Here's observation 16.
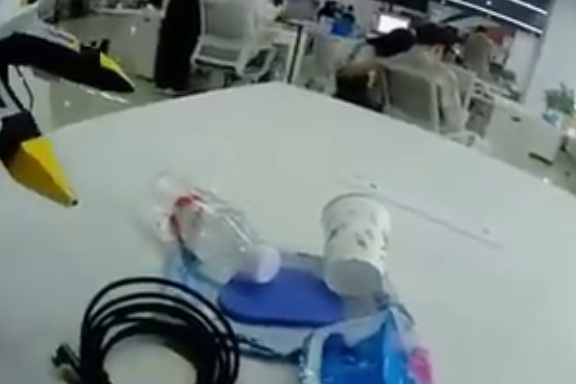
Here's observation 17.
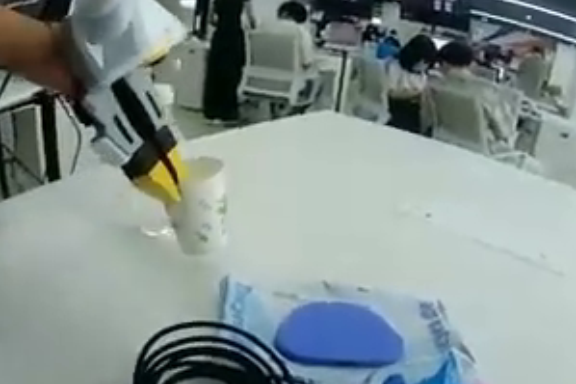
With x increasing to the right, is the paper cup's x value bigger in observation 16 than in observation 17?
yes
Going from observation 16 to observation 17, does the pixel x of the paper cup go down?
yes
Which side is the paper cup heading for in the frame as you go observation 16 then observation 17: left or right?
left
